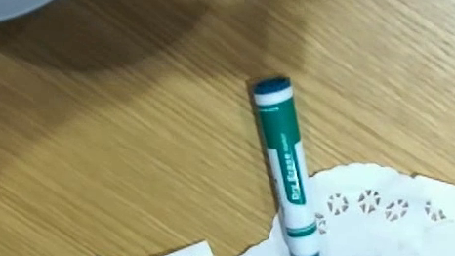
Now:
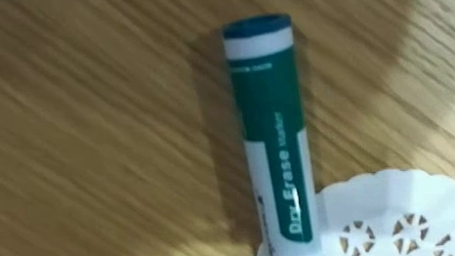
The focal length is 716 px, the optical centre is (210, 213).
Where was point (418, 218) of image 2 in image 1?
[373, 192]
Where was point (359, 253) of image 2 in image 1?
[339, 212]
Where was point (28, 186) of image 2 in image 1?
[148, 170]
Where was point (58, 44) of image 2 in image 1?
[165, 93]
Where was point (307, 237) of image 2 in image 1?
[302, 202]
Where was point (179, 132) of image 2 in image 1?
[231, 141]
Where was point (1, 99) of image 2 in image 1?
[134, 122]
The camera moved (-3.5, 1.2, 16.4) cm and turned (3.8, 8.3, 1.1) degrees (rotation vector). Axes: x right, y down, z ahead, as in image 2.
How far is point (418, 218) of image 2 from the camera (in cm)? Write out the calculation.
Match in image 1: (373, 192)
Lens distortion: small
Without the rotation = (373, 192) rotated by (-3.8, -8.3, -1.1) degrees = (267, 237)
Disparity in x = 267 − 418 = -151 px
Pixels from centre = 267 − 210 = 57 px
Depth = (focal length × move right − pixels from centre × move ahead) / disparity = (716 × (-3.5) − 57 × 16.4) / (-151) = (-2506 − 934.8) / (-151) = -3440.8 / (-151) = 22.8 cm
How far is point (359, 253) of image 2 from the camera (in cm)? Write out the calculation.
Match in image 1: (339, 212)
Lens distortion: small
Without the rotation = (339, 212) rotated by (-3.8, -8.3, -1.1) degrees = (234, 258)
Disparity in x = 234 − 359 = -125 px
Pixels from centre = 234 − 210 = 24 px
Depth = (focal length × move right − pixels from centre × move ahead) / disparity = (716 × (-3.5) − 24 × 16.4) / (-125) = (-2506 − 393.6) / (-125) = -2899.6 / (-125) = 23.2 cm
